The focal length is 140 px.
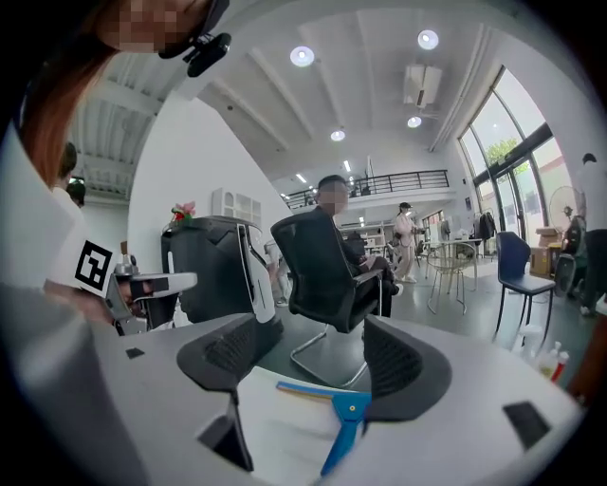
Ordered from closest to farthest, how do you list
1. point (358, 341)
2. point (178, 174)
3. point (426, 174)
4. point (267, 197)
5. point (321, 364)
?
1. point (321, 364)
2. point (358, 341)
3. point (178, 174)
4. point (267, 197)
5. point (426, 174)

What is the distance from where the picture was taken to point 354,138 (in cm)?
547.6

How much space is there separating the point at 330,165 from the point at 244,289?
7.353 meters

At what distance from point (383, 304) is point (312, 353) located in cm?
68.1

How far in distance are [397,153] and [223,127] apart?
6.852 m

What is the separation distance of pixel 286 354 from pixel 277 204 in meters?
3.638

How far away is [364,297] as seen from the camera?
0.854 m

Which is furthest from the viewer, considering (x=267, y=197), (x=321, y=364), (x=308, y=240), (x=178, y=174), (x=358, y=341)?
(x=267, y=197)

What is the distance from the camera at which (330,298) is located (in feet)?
2.447

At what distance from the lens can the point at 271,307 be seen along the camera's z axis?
3.934ft

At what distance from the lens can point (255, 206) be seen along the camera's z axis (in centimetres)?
286.8

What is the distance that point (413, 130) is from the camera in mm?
4409

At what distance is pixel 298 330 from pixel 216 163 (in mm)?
2970

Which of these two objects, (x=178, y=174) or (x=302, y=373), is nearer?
(x=302, y=373)

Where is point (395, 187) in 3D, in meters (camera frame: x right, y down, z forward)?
(3.955, -2.506, 5.588)

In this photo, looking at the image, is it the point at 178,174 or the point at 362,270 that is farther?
the point at 178,174

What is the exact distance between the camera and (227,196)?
7.176 feet

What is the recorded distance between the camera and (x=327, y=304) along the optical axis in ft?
2.453

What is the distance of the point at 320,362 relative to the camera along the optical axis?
0.882 m

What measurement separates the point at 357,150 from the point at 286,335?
7429 millimetres

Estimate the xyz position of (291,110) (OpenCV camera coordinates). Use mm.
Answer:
(-588, -5333, 4529)

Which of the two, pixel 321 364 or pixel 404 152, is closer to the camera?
pixel 321 364

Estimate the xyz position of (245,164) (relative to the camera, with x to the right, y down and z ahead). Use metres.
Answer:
(-1.377, -1.779, 2.860)
